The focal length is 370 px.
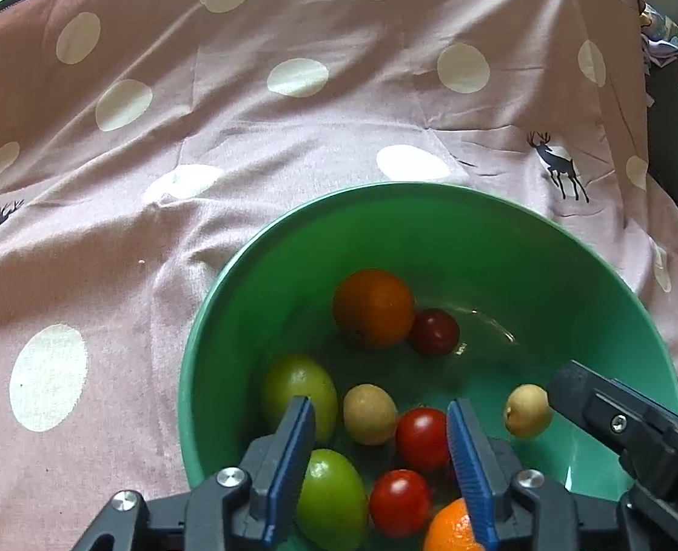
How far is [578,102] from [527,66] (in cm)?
8.1

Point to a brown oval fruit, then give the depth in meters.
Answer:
(369, 414), 0.151 meters

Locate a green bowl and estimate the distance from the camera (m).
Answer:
(415, 194), 0.179 m

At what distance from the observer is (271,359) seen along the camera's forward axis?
6.72 inches

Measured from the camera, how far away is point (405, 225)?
0.611 feet

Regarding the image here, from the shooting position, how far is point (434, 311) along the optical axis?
0.19 m

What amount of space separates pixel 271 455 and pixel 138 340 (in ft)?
0.45

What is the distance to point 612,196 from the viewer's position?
0.37 metres

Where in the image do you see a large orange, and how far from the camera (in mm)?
(373, 308), 179 mm

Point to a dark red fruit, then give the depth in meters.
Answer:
(433, 331), 0.189 meters

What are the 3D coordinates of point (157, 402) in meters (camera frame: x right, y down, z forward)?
(-0.087, 0.057, 0.153)

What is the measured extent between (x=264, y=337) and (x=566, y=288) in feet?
0.52

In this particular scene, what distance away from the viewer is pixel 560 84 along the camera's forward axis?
1.206ft

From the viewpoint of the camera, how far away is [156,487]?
0.436ft

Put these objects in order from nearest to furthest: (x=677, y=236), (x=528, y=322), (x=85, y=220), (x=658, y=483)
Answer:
1. (x=658, y=483)
2. (x=528, y=322)
3. (x=85, y=220)
4. (x=677, y=236)

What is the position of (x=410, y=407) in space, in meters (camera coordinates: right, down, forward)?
(0.036, 0.068, 0.181)

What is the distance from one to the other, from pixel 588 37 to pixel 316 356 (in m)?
0.53

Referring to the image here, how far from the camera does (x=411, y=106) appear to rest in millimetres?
392

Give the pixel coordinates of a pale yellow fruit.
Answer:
[527,410]

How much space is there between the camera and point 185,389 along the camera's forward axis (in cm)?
10.0

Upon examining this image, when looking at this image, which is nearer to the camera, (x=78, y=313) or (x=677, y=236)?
(x=78, y=313)

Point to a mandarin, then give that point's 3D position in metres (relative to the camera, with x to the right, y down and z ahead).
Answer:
(466,548), at (0.045, 0.100, 0.104)

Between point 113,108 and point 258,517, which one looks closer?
point 258,517
